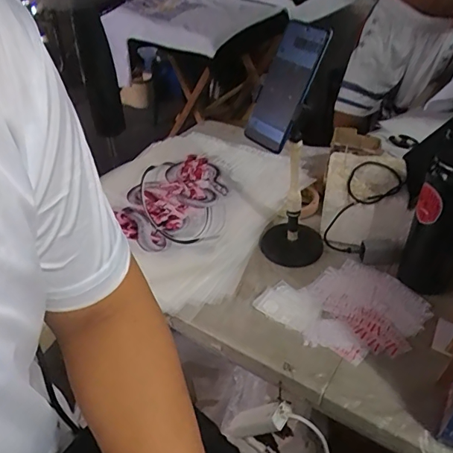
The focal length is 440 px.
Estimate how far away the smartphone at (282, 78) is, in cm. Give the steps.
Edge pixels: (312, 25), (262, 147)
Actual span across the view ≈ 17.6 cm
Span in pixels = √((312 - 262)² + (147 - 25)²) = 132 px
Depth = focal length × actual span / span in pixels = 440 × 17.6 / 132 = 58.7 cm
